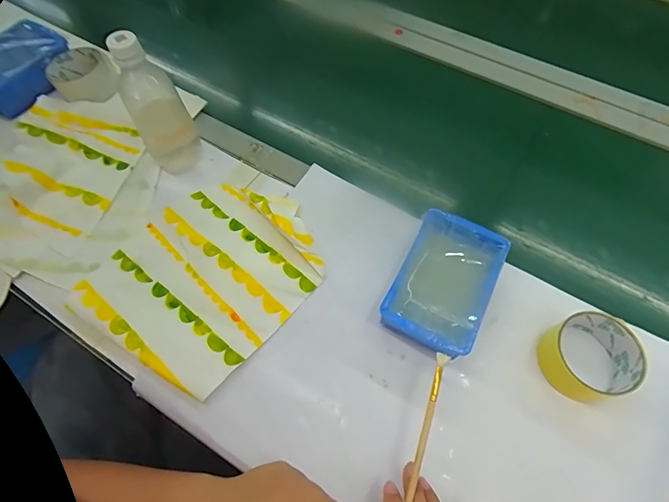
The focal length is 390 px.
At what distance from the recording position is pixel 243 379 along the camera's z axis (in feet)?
1.342

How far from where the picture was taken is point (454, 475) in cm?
37.7

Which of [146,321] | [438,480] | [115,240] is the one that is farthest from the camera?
[115,240]

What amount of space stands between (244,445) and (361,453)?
117 mm

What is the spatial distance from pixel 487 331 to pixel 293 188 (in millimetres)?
300

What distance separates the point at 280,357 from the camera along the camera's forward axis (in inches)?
16.53

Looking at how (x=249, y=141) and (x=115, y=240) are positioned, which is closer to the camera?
(x=115, y=240)

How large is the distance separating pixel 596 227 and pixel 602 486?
44.9 centimetres

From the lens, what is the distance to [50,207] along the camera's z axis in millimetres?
512

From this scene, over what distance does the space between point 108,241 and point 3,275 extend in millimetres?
119

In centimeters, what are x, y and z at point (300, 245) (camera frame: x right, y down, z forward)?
(-4.1, -0.6, 46.9)

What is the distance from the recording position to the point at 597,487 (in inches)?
14.47

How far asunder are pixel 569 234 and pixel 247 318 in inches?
22.73

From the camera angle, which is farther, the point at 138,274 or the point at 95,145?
the point at 95,145

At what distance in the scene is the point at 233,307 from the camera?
441mm

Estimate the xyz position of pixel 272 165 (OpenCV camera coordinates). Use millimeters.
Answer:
(-87, -120, 548)

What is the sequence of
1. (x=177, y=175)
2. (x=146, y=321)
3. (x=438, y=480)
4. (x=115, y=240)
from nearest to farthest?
(x=438, y=480), (x=146, y=321), (x=115, y=240), (x=177, y=175)

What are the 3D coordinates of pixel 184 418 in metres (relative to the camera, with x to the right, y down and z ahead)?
(-0.152, 0.170, 0.397)

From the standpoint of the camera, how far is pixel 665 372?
0.407m

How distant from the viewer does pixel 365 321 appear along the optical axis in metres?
0.440

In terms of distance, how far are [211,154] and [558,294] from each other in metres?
0.480

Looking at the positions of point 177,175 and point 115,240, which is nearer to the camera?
point 115,240

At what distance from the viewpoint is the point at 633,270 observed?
27.19 inches
